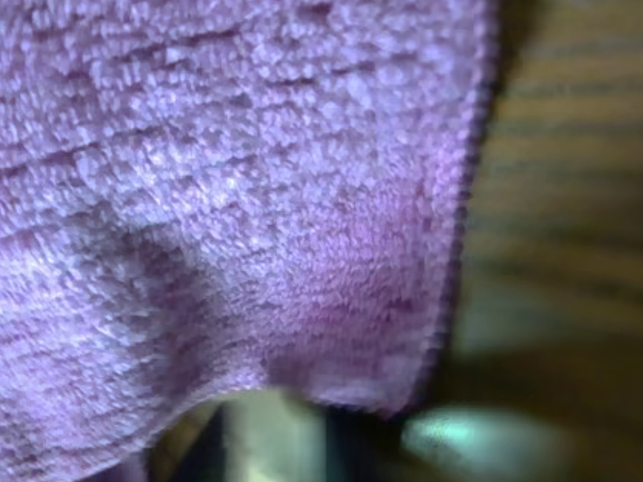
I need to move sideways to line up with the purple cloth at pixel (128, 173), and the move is two centimetres to the left.
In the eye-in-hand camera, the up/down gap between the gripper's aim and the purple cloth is five centimetres up.
